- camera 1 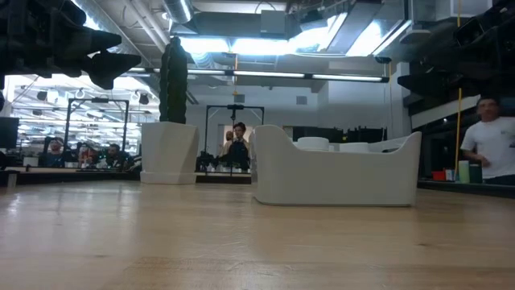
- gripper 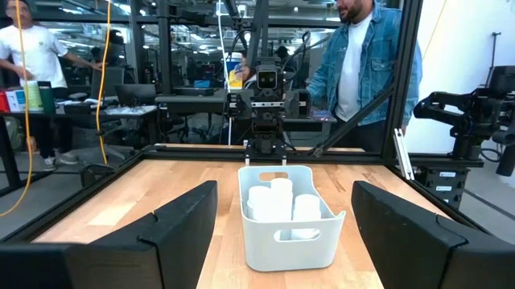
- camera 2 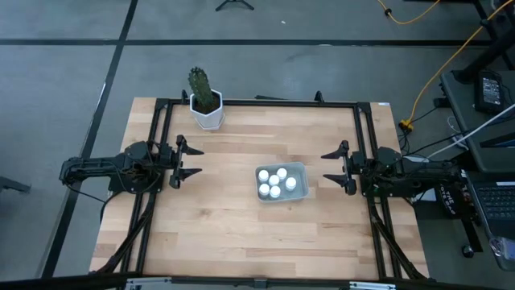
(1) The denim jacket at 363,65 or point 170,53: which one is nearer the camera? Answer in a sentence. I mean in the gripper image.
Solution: The denim jacket at 363,65 is closest.
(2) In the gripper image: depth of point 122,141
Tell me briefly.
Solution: About 287.1 centimetres from the camera.
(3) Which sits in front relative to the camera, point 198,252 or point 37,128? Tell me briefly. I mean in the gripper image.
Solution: Point 198,252, I think.
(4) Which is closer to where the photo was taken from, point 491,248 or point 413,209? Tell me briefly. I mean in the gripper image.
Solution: point 491,248
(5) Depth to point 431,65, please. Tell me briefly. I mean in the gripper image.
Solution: Close to 298.6 centimetres.
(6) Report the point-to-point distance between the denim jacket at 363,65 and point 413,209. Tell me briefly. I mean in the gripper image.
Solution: About 101.6 centimetres apart.
